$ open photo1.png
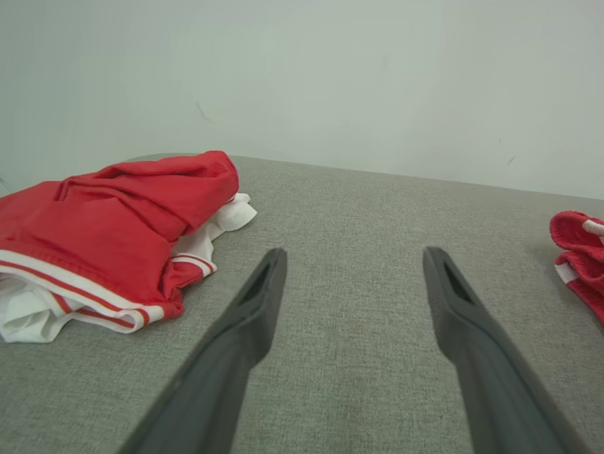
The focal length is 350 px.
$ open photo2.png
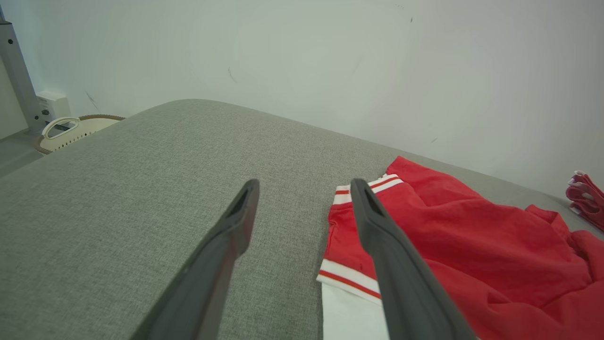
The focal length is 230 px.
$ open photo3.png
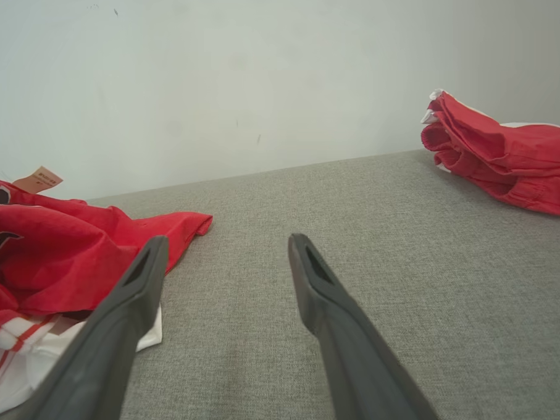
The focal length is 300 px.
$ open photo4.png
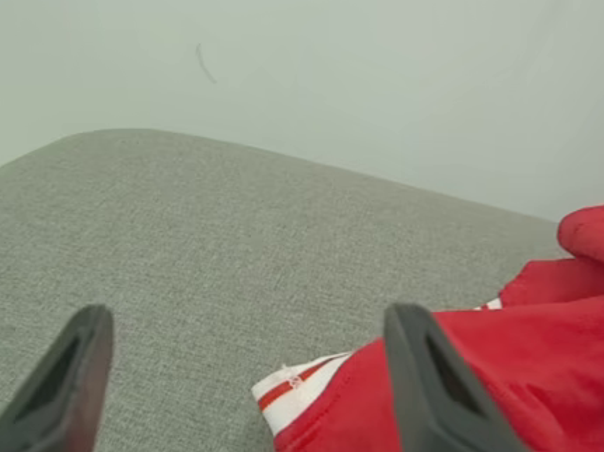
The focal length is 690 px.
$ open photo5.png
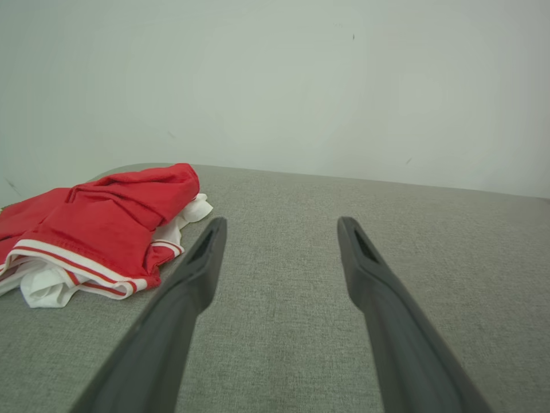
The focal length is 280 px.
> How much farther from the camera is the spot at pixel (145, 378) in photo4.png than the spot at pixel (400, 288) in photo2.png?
194 millimeters.
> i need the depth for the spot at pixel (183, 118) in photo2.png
352 millimeters.
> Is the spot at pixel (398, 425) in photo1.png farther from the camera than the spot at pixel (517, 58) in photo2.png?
No.
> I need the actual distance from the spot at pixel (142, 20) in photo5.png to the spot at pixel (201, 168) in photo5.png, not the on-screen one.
324 millimeters.
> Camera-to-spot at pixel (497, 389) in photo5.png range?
180 millimeters.
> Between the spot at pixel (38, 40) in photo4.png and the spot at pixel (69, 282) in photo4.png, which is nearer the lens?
The spot at pixel (69, 282) in photo4.png.
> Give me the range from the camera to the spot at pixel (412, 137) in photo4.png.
641 millimeters.
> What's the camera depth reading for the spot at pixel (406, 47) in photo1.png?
507 millimeters.
